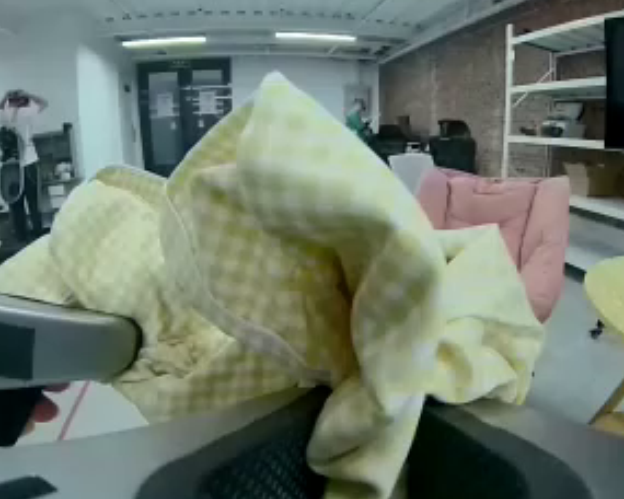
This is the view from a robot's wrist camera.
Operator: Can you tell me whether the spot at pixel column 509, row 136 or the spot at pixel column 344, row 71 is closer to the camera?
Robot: The spot at pixel column 509, row 136.
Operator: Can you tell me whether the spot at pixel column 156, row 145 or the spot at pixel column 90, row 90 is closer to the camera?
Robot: The spot at pixel column 90, row 90.
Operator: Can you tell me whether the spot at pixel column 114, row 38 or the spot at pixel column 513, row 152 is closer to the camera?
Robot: The spot at pixel column 513, row 152.
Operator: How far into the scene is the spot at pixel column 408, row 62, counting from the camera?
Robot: 509 centimeters.
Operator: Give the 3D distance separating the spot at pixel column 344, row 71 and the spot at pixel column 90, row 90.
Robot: 438 centimeters.
